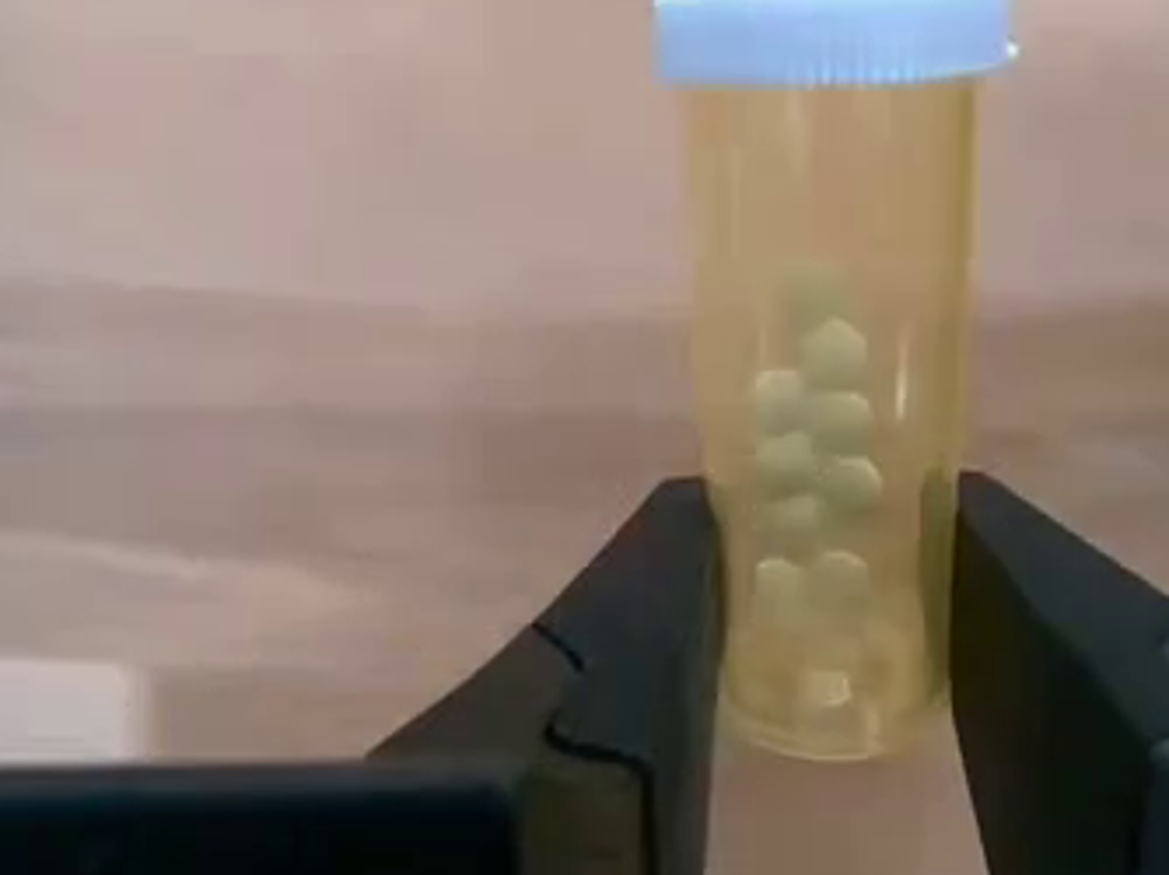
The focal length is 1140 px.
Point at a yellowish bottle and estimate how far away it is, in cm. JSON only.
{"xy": [827, 68], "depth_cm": 8.4}
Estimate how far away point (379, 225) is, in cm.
15.5
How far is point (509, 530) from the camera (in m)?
0.15
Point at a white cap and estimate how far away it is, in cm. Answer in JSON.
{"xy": [890, 29], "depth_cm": 8.3}
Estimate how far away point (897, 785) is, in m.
0.15
